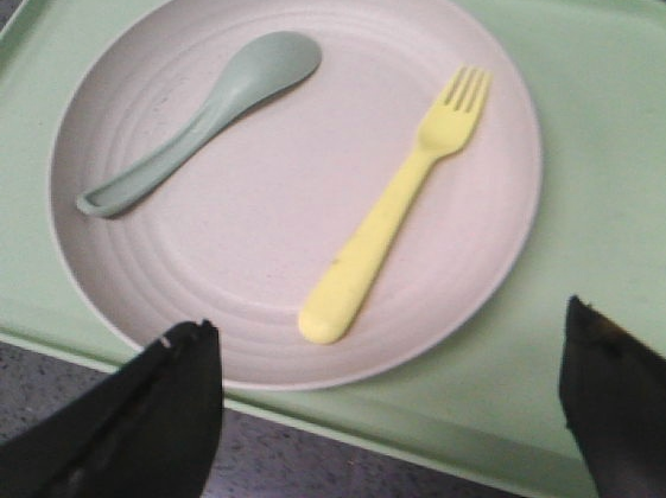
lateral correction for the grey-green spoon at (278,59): left
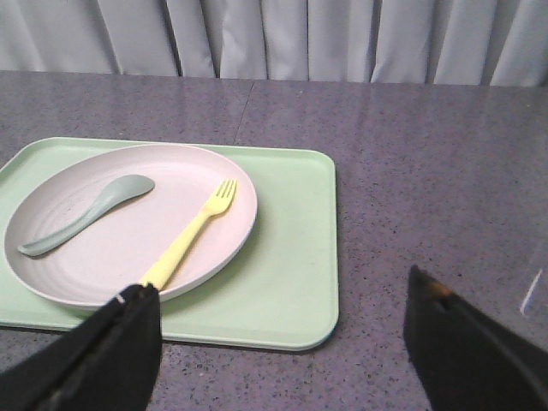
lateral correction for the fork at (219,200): left
